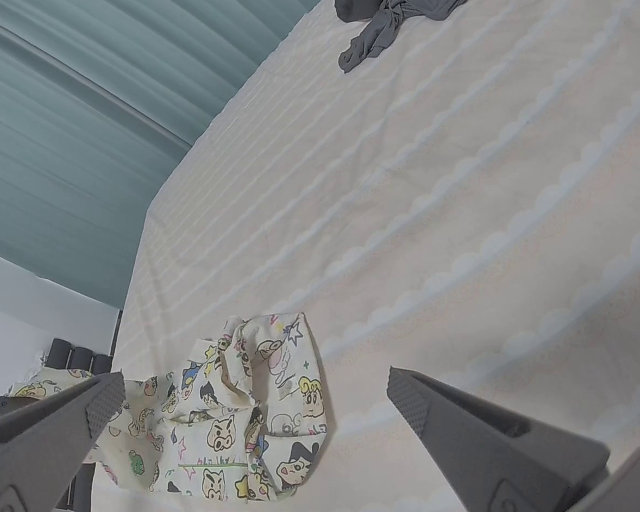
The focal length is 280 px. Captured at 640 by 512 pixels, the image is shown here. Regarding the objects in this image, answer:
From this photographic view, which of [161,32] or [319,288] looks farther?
[161,32]

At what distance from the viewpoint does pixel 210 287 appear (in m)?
0.481

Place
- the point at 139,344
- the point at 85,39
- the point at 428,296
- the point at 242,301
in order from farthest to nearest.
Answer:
the point at 85,39, the point at 139,344, the point at 242,301, the point at 428,296

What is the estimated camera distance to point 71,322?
159.7 cm

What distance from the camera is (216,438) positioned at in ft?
0.849

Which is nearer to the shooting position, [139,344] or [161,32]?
[139,344]

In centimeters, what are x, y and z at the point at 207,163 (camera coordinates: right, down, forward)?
(-37.6, -31.8, 87.6)

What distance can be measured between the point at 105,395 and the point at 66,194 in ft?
6.393

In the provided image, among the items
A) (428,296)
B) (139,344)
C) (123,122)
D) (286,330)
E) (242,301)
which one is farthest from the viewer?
(123,122)

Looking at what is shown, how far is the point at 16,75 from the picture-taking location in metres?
0.700

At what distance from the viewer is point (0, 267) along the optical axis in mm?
1239

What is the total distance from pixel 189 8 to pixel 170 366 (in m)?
1.487

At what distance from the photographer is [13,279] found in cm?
130.3

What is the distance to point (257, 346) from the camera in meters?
0.320

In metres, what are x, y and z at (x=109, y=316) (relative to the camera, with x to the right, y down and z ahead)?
(-1.717, 0.541, 1.901)

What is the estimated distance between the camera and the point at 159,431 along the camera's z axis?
12.68 inches

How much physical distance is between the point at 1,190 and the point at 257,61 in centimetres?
181.7

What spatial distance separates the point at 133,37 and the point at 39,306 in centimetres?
198.7

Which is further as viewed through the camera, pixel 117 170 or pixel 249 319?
pixel 117 170

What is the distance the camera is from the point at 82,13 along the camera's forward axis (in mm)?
707

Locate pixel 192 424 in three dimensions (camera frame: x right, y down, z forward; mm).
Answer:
(-144, 210, 293)

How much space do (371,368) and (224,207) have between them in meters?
0.478

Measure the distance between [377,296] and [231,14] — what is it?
148.4 cm
